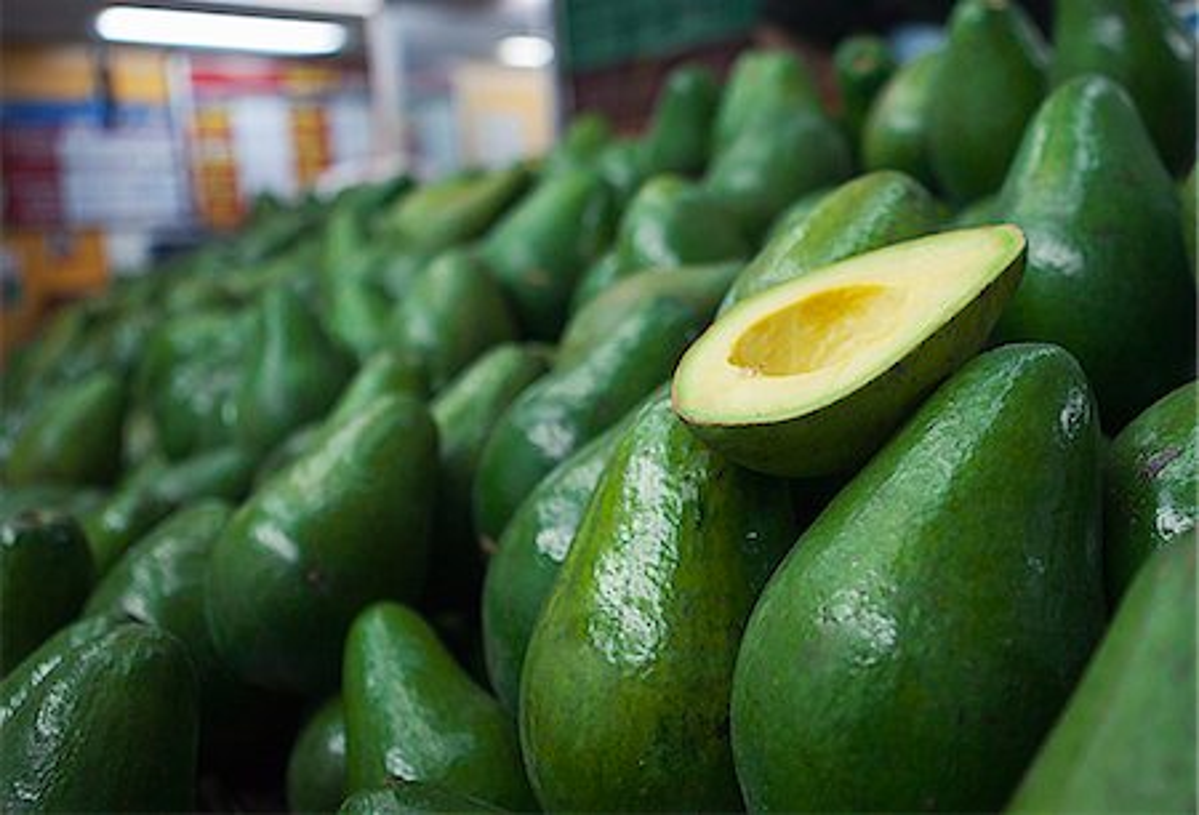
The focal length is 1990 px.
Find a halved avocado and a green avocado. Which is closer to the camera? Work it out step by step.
Halved avocado: at (845, 350), depth ≈ 63.7 cm
Green avocado: at (323, 547), depth ≈ 82.4 cm
Comparison: 63.7 < 82.4
Closer: halved avocado
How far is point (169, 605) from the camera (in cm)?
87.6
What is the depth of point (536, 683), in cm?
66.6
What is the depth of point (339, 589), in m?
0.827
